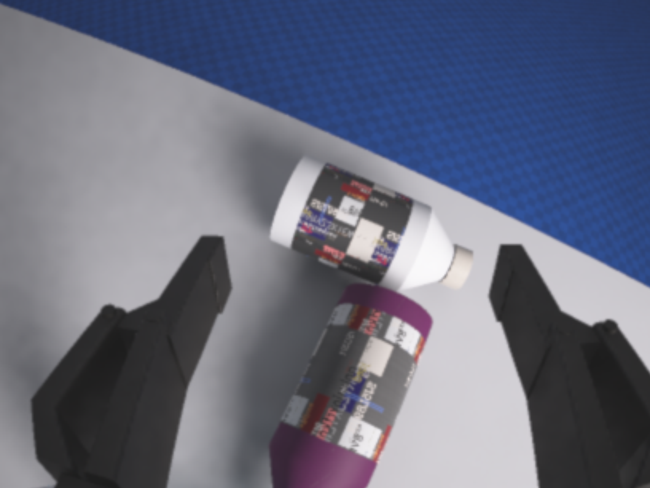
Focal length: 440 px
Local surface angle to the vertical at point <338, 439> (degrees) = 89
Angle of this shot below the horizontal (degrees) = 64
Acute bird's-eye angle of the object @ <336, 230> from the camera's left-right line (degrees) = 21
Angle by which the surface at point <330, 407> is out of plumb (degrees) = 68
